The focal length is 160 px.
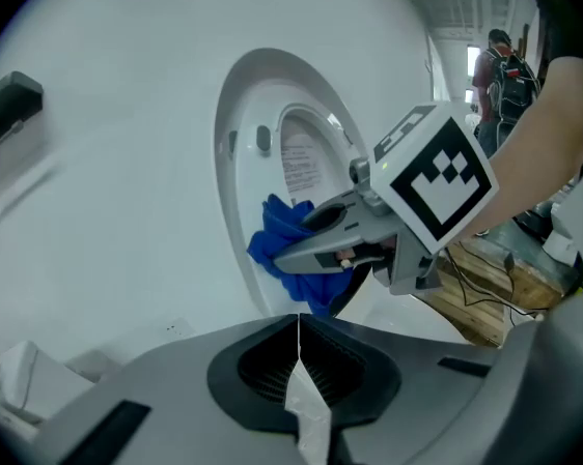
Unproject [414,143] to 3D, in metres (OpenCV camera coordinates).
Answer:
(0.057, -0.042, 0.056)

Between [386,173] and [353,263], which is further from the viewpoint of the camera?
[353,263]

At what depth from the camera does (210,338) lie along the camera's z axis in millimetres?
65

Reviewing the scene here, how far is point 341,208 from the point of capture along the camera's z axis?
150 millimetres

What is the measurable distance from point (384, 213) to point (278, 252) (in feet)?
0.336

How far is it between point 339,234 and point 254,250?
0.079 meters

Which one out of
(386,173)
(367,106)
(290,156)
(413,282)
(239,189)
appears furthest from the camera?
(367,106)

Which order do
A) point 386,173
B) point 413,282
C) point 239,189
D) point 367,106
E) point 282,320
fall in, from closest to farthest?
point 386,173, point 282,320, point 413,282, point 239,189, point 367,106

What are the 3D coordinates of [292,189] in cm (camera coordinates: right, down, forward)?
(0.1, -8.7, 30.7)

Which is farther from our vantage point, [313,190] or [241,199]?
[313,190]

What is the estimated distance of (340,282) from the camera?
15.2 centimetres

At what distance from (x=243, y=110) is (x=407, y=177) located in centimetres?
23.1

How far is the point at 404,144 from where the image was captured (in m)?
0.061

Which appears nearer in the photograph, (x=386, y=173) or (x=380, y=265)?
(x=386, y=173)

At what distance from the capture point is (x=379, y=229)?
91 mm

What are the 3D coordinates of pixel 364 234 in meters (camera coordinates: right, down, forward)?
(0.048, 0.001, 0.098)

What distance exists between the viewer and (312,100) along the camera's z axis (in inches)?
12.02

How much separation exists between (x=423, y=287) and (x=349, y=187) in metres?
0.302

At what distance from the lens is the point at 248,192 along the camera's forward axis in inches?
7.32

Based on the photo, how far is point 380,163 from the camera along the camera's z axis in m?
0.074

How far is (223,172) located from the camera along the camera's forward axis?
0.171 meters

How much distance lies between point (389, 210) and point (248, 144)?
7.10 inches

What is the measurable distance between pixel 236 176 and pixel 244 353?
176 mm
